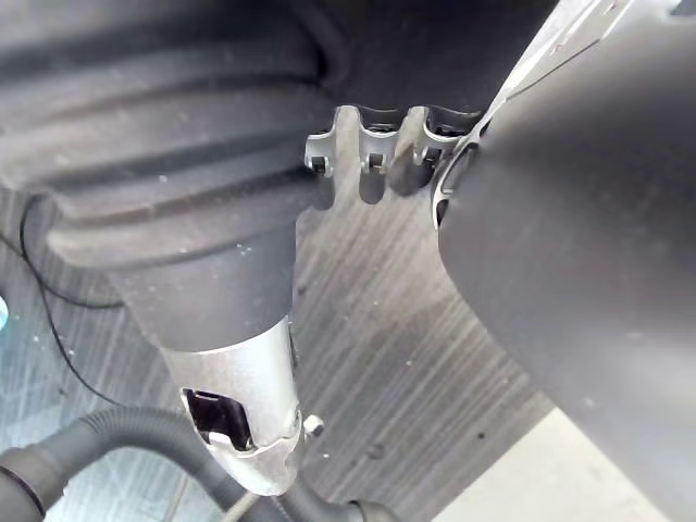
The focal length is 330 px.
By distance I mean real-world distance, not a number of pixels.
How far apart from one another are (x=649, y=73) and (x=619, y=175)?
21 mm

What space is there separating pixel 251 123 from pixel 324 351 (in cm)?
69.1

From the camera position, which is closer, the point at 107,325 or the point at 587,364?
the point at 587,364

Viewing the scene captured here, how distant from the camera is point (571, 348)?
0.254 ft

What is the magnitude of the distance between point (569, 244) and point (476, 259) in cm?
2.7

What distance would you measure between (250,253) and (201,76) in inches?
0.94

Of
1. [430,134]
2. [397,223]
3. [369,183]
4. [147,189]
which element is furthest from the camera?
[397,223]

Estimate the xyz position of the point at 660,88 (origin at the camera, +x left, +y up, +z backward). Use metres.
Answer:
(-0.059, 0.034, -0.058)

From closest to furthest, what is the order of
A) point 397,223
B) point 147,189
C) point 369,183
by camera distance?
point 147,189, point 369,183, point 397,223

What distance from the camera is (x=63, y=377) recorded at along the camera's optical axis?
0.79m

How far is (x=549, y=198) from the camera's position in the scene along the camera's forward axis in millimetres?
75

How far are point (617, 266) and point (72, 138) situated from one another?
89 mm

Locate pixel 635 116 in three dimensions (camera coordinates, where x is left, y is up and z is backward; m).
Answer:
(-0.057, 0.030, -0.062)

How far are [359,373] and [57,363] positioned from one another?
71.1 cm

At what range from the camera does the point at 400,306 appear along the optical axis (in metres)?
0.65

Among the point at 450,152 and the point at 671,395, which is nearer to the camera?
the point at 671,395

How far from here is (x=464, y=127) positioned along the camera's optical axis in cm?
11.3

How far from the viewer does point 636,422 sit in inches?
2.49

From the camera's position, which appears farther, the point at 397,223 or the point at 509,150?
the point at 397,223

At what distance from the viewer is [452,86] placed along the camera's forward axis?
7.6cm

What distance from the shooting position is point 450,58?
0.221 feet

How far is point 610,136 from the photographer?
66 millimetres

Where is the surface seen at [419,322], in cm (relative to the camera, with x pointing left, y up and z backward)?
(-16.1, -9.5, -65.1)
